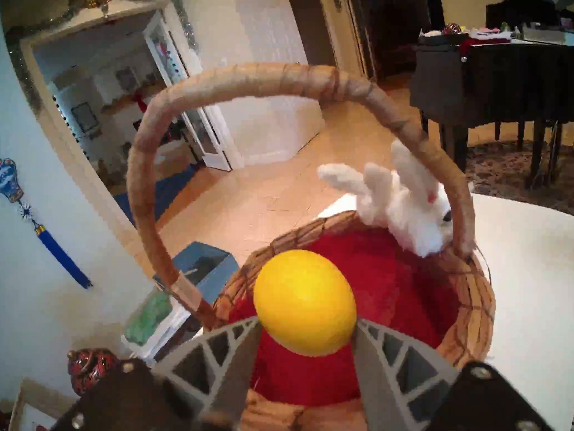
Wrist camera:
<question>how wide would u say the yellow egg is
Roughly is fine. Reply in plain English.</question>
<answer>Measured across, the yellow egg comes to 4 cm.</answer>
